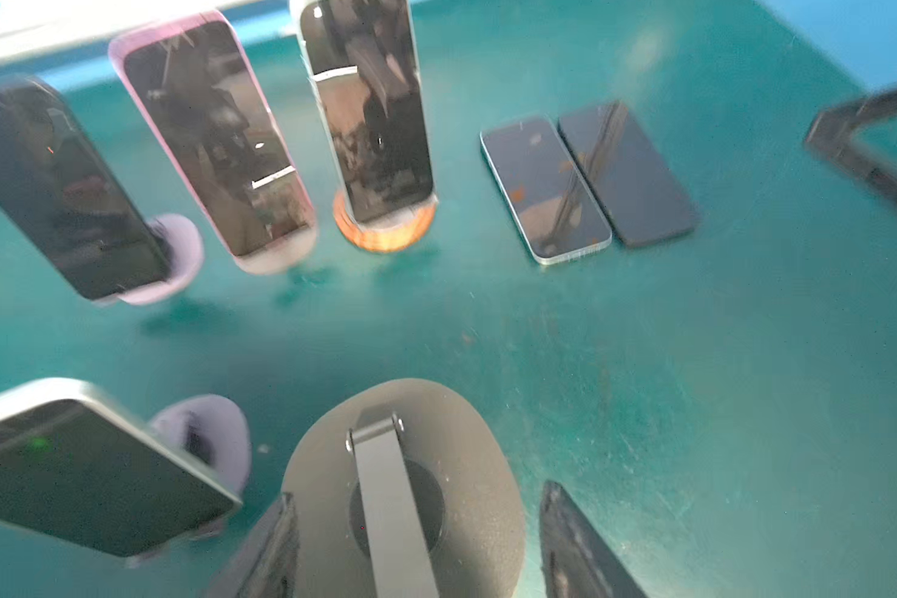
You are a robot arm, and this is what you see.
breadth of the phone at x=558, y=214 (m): 0.073
